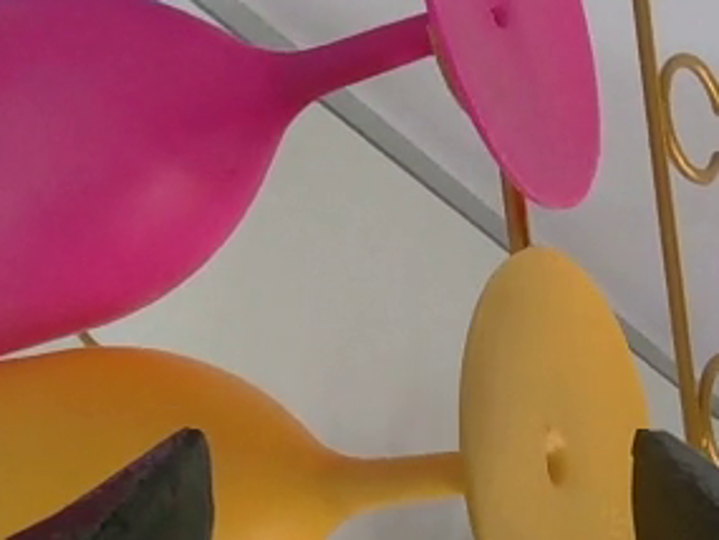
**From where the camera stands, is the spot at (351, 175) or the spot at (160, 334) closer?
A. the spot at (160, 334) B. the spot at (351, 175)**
A

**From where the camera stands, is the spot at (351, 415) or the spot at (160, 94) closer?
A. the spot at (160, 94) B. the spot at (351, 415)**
A

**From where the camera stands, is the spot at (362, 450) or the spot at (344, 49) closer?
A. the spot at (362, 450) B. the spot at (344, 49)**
B

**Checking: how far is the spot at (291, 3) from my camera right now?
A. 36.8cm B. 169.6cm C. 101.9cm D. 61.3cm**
D

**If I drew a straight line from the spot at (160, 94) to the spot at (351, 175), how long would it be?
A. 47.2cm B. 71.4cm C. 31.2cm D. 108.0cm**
A

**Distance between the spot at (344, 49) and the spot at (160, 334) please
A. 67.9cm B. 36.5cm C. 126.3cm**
B

